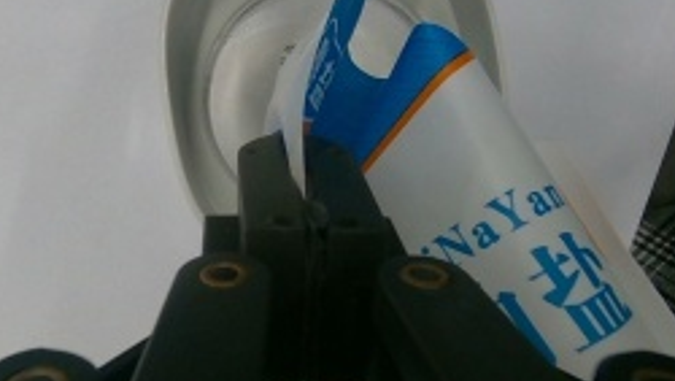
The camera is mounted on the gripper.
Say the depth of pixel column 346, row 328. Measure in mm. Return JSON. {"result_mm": 88}
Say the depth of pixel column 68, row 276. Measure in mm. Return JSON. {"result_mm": 222}
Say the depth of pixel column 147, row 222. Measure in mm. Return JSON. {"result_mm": 226}
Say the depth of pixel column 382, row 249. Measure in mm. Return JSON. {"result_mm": 87}
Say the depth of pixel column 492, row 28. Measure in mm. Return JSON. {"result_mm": 116}
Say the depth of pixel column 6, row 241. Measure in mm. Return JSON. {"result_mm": 219}
